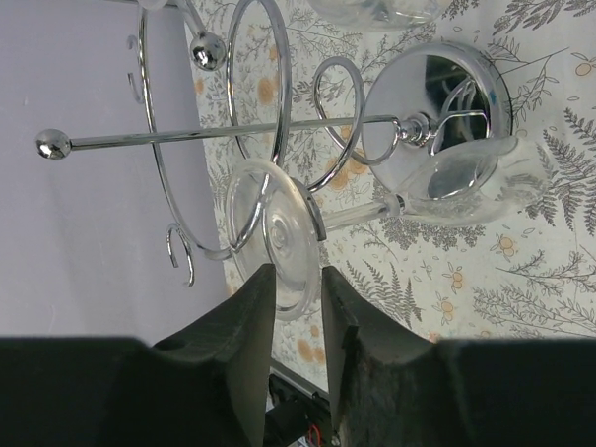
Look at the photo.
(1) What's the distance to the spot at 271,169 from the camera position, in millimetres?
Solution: 147mm
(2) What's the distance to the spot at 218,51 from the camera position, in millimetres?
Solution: 144mm
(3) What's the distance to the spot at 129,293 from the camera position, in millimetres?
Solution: 769mm
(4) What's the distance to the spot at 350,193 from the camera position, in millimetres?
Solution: 464mm
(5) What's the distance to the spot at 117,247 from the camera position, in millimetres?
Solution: 748mm
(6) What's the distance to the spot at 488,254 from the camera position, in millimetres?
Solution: 340mm
